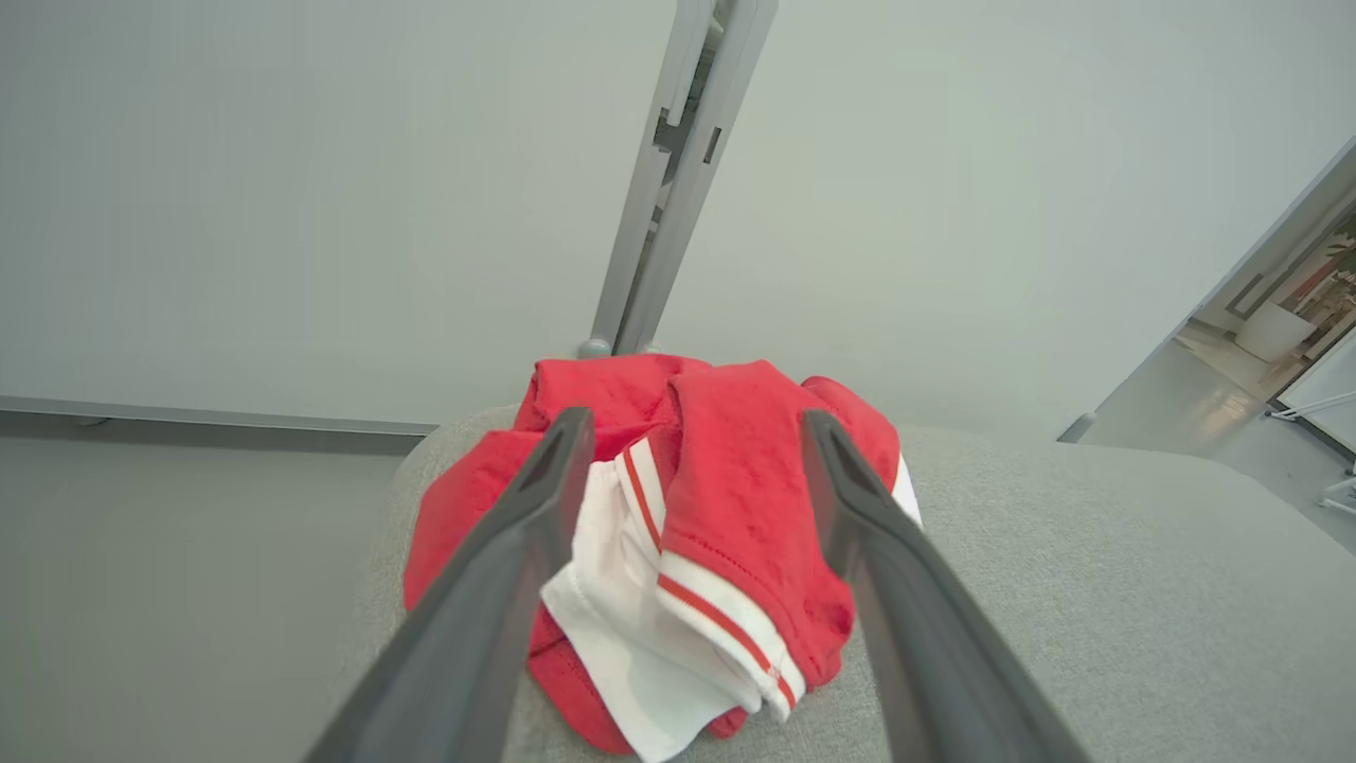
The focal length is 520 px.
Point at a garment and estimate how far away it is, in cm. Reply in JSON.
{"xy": [699, 589], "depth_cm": 14.7}
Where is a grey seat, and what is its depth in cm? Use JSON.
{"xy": [1160, 586], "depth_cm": 36.6}
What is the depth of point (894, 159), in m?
0.578
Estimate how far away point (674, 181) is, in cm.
54.4
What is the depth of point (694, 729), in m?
0.183
